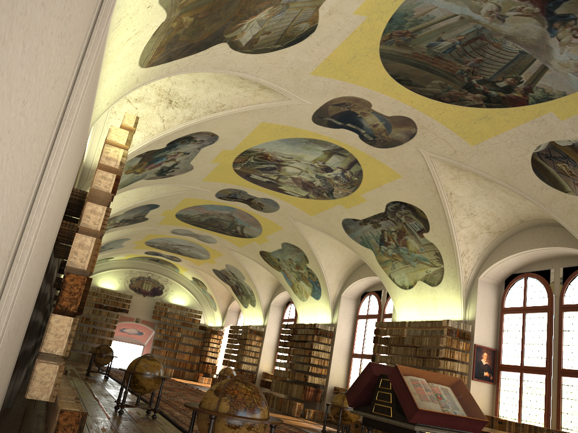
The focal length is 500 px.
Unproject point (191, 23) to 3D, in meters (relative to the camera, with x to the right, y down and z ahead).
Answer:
(-1.26, -2.62, 6.46)

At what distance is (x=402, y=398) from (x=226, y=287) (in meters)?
26.0

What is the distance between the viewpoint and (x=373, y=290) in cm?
2130

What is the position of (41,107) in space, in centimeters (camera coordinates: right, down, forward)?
(-127, -61, 256)

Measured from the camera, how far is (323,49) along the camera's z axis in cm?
890

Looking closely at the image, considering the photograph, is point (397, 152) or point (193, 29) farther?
point (397, 152)

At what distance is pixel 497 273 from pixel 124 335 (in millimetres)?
29191

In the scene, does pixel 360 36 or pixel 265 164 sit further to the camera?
pixel 265 164

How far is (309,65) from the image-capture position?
9.46m

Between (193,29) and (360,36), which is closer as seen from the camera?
(193,29)

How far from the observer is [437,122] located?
36.3 feet

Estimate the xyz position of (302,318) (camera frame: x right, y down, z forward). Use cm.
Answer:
(67, 450, 2435)

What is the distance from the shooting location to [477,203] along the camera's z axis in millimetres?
13445

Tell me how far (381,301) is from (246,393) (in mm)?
15089

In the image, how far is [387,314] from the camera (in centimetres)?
1984

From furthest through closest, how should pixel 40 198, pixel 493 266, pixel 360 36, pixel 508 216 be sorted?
pixel 493 266, pixel 508 216, pixel 360 36, pixel 40 198

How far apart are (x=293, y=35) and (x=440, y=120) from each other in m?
4.34

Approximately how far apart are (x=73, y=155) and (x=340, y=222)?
13515 millimetres

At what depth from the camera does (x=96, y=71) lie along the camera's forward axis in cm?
443

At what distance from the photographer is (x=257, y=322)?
2973 centimetres

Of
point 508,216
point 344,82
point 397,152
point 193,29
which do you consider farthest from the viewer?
point 508,216

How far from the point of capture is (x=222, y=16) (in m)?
6.77

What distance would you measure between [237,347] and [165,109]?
20567 millimetres
